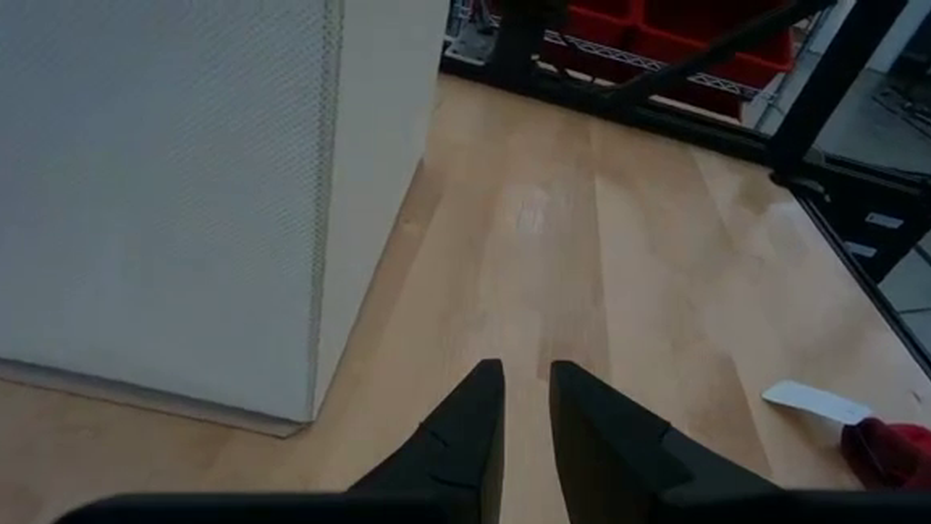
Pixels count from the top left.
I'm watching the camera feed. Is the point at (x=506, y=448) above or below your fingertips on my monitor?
The point at (x=506, y=448) appears below the fingertips in the shot.

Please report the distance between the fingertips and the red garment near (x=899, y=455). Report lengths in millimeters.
The fingertips are 255 millimeters from the red garment near (x=899, y=455).

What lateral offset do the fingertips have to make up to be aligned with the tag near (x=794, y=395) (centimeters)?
Something like 17.8 centimeters to the right.

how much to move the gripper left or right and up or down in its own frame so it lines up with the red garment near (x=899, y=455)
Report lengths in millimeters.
In gripper coordinates, pointing the fingers straight at the red garment near (x=899, y=455) calls for a shift of 198 millimeters to the right and 107 millimeters down.

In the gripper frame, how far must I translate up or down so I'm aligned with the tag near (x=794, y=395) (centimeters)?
For the arm to point straight at the tag near (x=794, y=395), its up/down shift in the gripper's frame is 10.7 centimeters down.

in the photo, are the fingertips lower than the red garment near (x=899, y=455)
No.

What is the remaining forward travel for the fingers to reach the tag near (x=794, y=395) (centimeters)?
17.8 centimeters in the pointing direction.

